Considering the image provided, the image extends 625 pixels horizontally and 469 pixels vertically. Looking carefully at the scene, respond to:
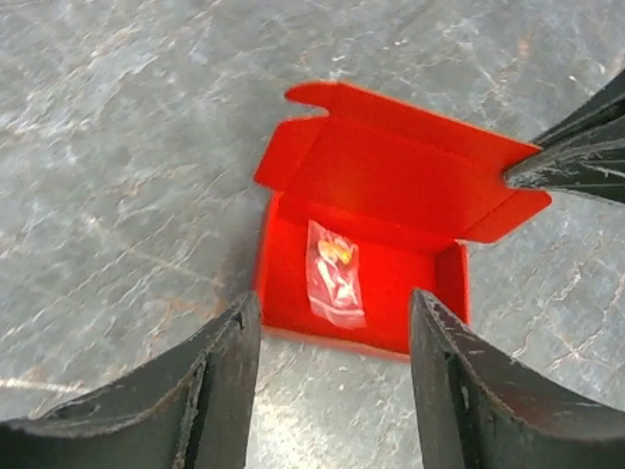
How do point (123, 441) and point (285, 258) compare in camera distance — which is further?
point (285, 258)

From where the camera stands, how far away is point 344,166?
29.1 cm

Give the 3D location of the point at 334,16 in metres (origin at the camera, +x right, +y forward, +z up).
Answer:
(0.017, 0.415, 0.164)

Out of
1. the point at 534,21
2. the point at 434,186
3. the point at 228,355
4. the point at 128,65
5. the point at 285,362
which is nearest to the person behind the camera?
the point at 228,355

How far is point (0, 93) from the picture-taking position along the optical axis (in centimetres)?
31.2

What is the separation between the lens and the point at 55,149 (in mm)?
313

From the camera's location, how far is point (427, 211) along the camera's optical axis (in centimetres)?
32.4

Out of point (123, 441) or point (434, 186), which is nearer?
point (123, 441)

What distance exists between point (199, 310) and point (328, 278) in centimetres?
7.6

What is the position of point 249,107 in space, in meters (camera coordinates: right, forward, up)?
(-0.041, 0.365, 0.083)

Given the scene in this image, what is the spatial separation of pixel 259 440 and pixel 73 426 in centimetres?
25.6

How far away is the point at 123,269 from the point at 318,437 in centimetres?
14.5

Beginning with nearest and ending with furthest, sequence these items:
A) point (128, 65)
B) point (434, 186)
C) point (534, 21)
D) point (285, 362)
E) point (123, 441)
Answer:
point (123, 441), point (434, 186), point (285, 362), point (128, 65), point (534, 21)

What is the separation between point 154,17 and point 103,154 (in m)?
0.103

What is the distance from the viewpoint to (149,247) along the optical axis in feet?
1.034

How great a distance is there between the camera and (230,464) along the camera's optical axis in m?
0.109

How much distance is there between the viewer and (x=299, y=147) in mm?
281

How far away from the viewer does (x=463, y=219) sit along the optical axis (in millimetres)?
326

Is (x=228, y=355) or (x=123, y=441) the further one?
(x=228, y=355)

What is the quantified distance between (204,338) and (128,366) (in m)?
0.203

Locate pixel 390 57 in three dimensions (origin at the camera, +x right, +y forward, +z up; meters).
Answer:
(0.060, 0.422, 0.137)

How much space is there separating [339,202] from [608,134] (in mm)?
146

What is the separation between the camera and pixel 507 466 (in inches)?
2.44
